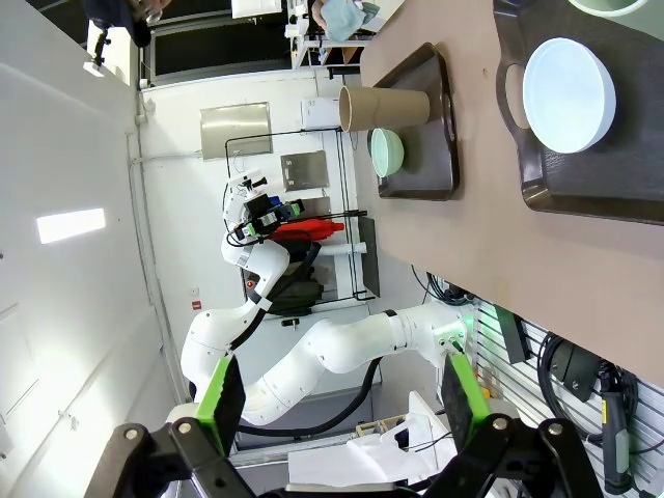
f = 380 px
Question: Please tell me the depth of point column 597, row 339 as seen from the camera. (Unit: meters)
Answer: The picture puts point column 597, row 339 at a depth of 0.35 m.

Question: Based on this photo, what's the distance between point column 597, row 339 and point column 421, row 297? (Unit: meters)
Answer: The actual distance between point column 597, row 339 and point column 421, row 297 is close to 2.75 m.

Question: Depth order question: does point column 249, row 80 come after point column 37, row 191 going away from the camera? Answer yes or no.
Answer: Yes

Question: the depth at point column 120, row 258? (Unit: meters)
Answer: The camera is separated from point column 120, row 258 by 3.25 m.

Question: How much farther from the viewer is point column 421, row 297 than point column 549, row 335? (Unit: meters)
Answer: The depth of point column 421, row 297 exceeds that of point column 549, row 335 by 2.46 m.

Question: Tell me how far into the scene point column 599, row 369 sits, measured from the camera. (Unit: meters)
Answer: The camera is separated from point column 599, row 369 by 0.48 m.

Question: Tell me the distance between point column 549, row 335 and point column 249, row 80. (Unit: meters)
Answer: Measured point to point, point column 549, row 335 and point column 249, row 80 are 4.24 m apart.

